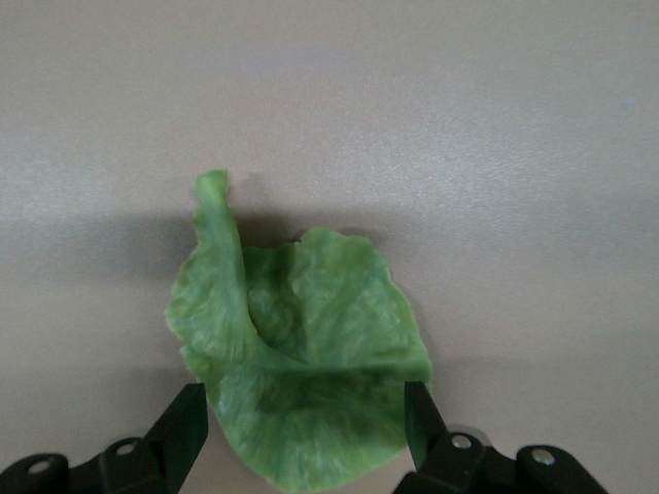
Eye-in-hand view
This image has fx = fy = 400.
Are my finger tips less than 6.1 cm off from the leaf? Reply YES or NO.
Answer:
YES.
